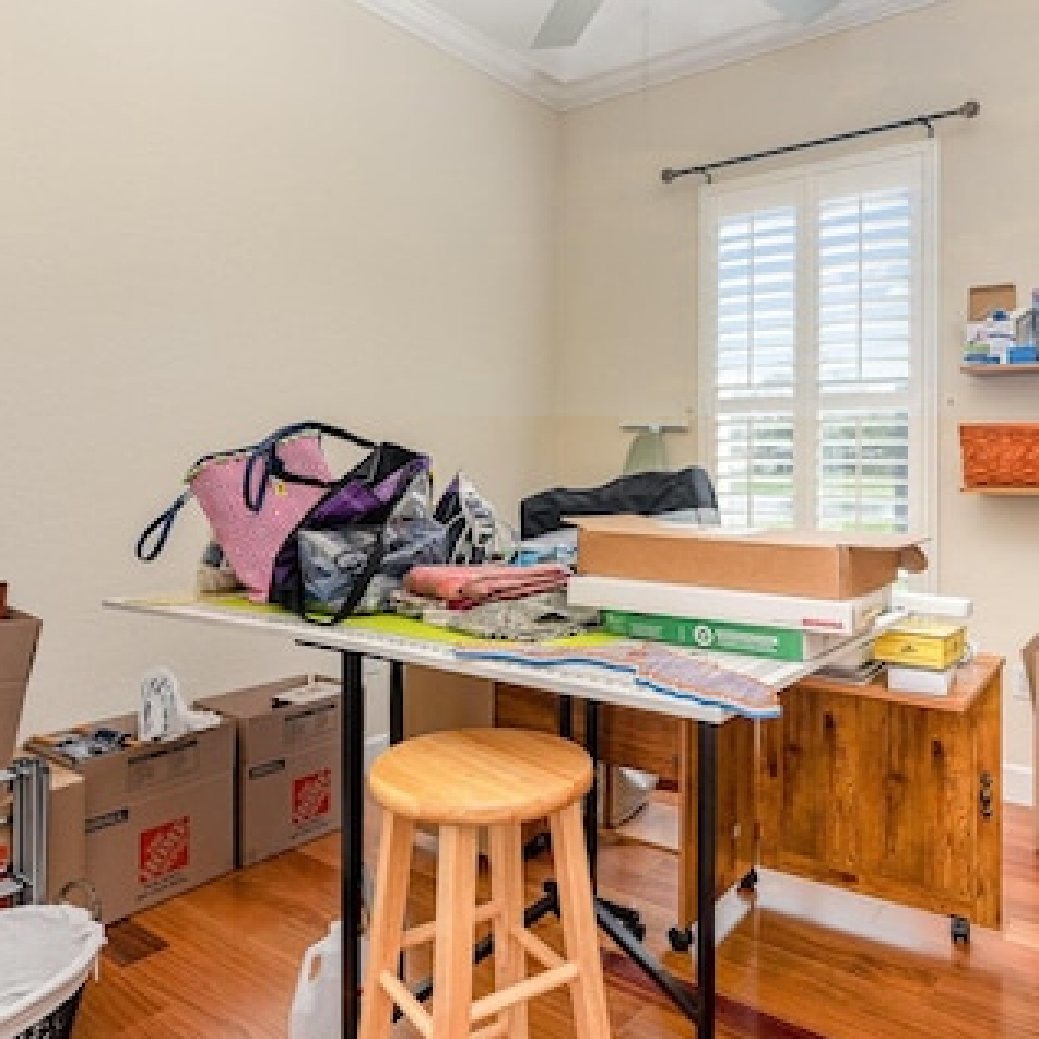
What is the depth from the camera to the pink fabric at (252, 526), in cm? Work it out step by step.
Opposite edges: (227, 451), (268, 600)
Real size across the line of sight ≈ 29.7 cm
Size in pixels = √((268 − 227)² + (600 − 451)²) = 155 px
Focal length ≈ 860 px
Distance from the camera = focal length × real size / size in pixels = 860 × 29.7 / 155 = 164.8 cm
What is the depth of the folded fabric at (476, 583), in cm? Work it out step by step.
Opposite edges: (404, 585), (567, 583)
Real size across the line of sight ≈ 29.4 cm
Size in pixels = √((567 − 404)² + (585 − 583)²) = 163 px
Distance from the camera = focal length × real size / size in pixels = 860 × 29.4 / 163 = 155.1 cm
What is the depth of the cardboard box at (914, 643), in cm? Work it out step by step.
Opposite edges: (872, 641), (968, 648)
Real size across the line of sight ≈ 19.9 cm
Size in pixels = √((968 − 872)² + (648 − 641)²) = 96 px
Distance from the camera = focal length × real size / size in pixels = 860 × 19.9 / 96 = 178.3 cm
